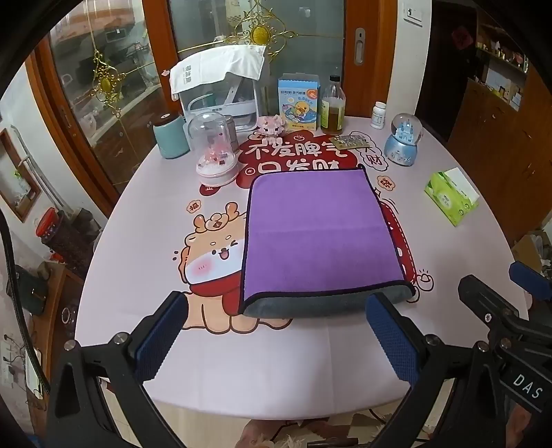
Query: If I'm looking through this camera, how far away is the point at 327,231 (centimetres)? No need to be exact.
Result: It's 40 cm away.
Query: The point at 388,339 and the point at 181,354: which one is nearer to the camera?
Result: The point at 388,339, by the look of it.
Query: Find the depth of the point at 408,236. [centimetres] No need to be exact.
Result: It's 38 cm away.
Query: distance camera the point at 170,96
[centimetres] No need to be exact.
Result: It's 59 cm away.
Query: What is the true 3D distance from the point at 181,354 to the point at 328,241 (centimetres)? No need to be exact.
Result: Close to 33 cm.
Query: From the camera, how far is the point at 328,241 (centimetres)? No need to be exact.
Result: The camera is 39 cm from the point at 328,241.
